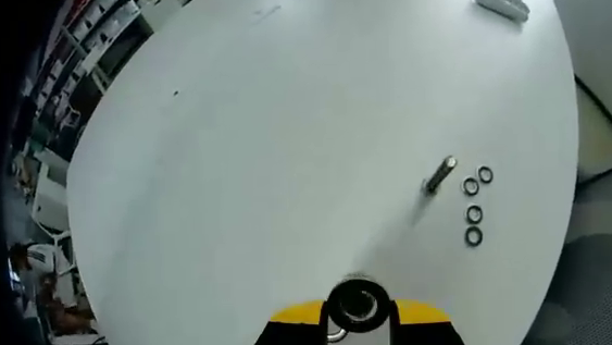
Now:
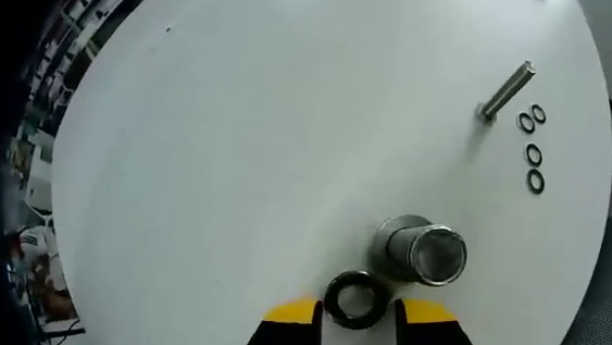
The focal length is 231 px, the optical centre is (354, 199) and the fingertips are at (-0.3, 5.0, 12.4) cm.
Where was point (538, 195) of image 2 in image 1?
[475, 248]
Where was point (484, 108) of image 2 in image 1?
[427, 184]
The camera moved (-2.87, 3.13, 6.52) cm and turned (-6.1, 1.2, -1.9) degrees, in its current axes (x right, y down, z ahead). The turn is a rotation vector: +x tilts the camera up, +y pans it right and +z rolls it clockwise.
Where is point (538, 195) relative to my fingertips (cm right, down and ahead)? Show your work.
Same point in image 1: (475, 248)
Lens distortion: too large to triangulate
Depth by eye ≈ 13.2 cm
Right of the camera ≈ 13.8 cm
Down from the camera ≈ -0.3 cm
Offset = (right, down, depth) − fingertips = (13.8, -0.3, 13.2) − (-0.3, 5.0, 12.4) = (14.1, -5.3, 0.8) cm
If I closed now, would that point be between the fingertips? no
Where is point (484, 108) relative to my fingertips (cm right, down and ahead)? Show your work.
Same point in image 1: (427, 184)
Lens distortion: too large to triangulate
Depth by eye ≈ 13.5 cm
Right of the camera ≈ 9.2 cm
Down from the camera ≈ -6.4 cm
Offset = (right, down, depth) − fingertips = (9.2, -6.4, 13.5) − (-0.3, 5.0, 12.4) = (9.5, -11.4, 1.1) cm
If I closed now, would that point be between the fingertips? no
